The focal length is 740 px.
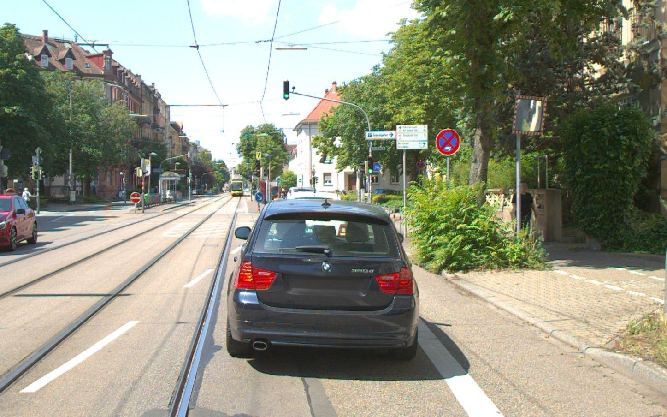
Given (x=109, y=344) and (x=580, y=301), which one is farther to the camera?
(x=580, y=301)

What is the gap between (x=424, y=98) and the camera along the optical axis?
4254cm

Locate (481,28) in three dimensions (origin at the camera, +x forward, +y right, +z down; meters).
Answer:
(15.95, 3.16, -3.66)

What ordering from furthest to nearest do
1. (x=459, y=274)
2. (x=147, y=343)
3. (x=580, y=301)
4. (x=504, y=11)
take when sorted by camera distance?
1. (x=459, y=274)
2. (x=504, y=11)
3. (x=580, y=301)
4. (x=147, y=343)

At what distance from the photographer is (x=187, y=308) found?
966 cm

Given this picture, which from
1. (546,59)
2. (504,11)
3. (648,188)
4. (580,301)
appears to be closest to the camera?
(580,301)

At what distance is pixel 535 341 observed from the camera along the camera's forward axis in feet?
26.7

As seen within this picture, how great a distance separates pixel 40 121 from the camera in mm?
59955

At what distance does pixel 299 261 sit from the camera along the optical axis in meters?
6.11

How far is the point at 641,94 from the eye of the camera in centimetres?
2376

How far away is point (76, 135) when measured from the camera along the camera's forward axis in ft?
216

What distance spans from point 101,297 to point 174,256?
6.52m

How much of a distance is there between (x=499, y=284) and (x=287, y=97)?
2394cm

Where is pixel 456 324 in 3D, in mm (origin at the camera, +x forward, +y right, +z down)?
(9083, 1472, 1334)

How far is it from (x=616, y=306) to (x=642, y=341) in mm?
2772

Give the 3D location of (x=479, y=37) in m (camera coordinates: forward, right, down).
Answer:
(15.70, 3.07, -3.42)

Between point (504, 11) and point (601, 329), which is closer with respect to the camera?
point (601, 329)

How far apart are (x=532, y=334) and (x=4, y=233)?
49.3 feet

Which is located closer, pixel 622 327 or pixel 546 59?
pixel 622 327

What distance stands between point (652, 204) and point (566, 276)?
36.7ft

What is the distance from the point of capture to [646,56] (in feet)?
76.9

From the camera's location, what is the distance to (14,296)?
35.0 ft

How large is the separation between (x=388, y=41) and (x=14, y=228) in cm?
3143
